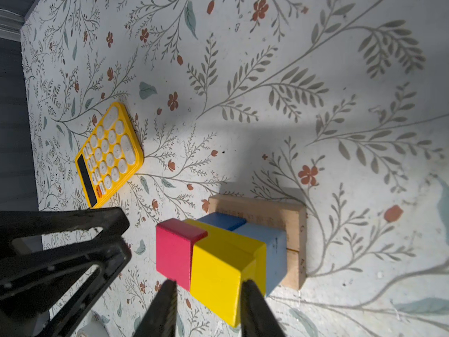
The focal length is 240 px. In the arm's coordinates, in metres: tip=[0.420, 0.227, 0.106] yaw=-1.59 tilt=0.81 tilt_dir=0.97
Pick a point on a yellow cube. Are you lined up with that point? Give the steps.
Yellow cube: at (218, 273)
Going straight down, the gripper lands at: (239, 268)
Error right in the image: about -0.009 m
Error up in the image: about -0.003 m
Image right, in the arm's axes = (cos(yaw), sin(yaw)) = (cos(-1.59), sin(-1.59)) = (-0.019, -1.000)
Image up, in the arm's axes = (-sin(yaw), cos(yaw)) = (1.000, -0.019)
Move = error right * image right + error up * image up = -0.009 * (-0.019, -1.000) + (-0.003) * (1.000, -0.019) = (-0.003, 0.009) m
Goal = tip + move = (0.420, 0.227) + (-0.003, 0.009) = (0.417, 0.236) m
Length of the move = sqrt((-0.003)^2 + 0.009^2) = 0.009 m
Lined up (within 0.02 m)? 0.009 < 0.02, so yes
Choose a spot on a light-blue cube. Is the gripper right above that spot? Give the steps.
Light-blue cube: at (274, 255)
Going straight down, the gripper lands at: (239, 268)
Error right in the image: about 0.001 m
Error up in the image: about -0.006 m (measured in the arm's xy plane; from this camera angle, the point appears above the landing spot)
Image right, in the arm's axes = (cos(yaw), sin(yaw)) = (cos(-1.59), sin(-1.59)) = (-0.019, -1.000)
Image up, in the arm's axes = (-sin(yaw), cos(yaw)) = (1.000, -0.019)
Move = error right * image right + error up * image up = 0.001 * (-0.019, -1.000) + (-0.006) * (1.000, -0.019) = (-0.006, -0.001) m
Goal = tip + move = (0.420, 0.227) + (-0.006, -0.001) = (0.414, 0.226) m
Length of the move = sqrt((-0.006)^2 + (-0.001)^2) = 0.006 m
Lined up (within 0.02 m)? 0.006 < 0.02, so yes
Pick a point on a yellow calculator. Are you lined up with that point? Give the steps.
Yellow calculator: at (109, 156)
Going straight down, the gripper lands at: (239, 268)
Error right in the image: about -0.228 m
Error up in the image: about 0.041 m
Image right, in the arm's axes = (cos(yaw), sin(yaw)) = (cos(-1.59), sin(-1.59)) = (-0.019, -1.000)
Image up, in the arm's axes = (-sin(yaw), cos(yaw)) = (1.000, -0.019)
Move = error right * image right + error up * image up = -0.228 * (-0.019, -1.000) + 0.041 * (1.000, -0.019) = (0.045, 0.227) m
Goal = tip + move = (0.420, 0.227) + (0.045, 0.227) = (0.465, 0.454) m
Length of the move = sqrt(0.045^2 + 0.227^2) = 0.231 m
Lined up (within 0.02 m)? 0.231 >= 0.02, so no
